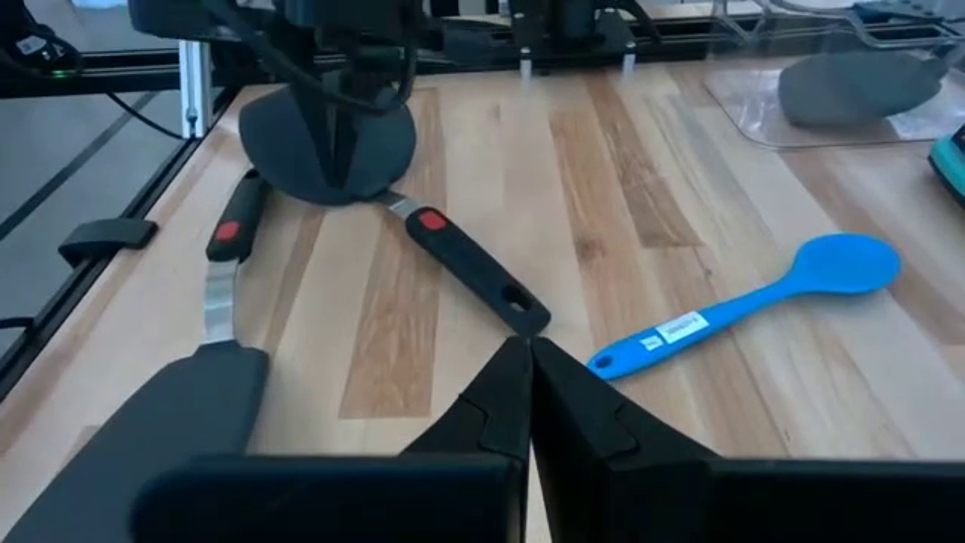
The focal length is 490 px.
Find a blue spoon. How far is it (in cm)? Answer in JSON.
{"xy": [846, 263], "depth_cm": 28.2}
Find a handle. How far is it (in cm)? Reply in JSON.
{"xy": [433, 231], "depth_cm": 30.6}
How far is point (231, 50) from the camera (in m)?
0.51
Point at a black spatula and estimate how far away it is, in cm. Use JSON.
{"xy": [186, 417], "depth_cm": 22.3}
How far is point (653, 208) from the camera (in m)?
0.35
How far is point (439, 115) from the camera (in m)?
0.46
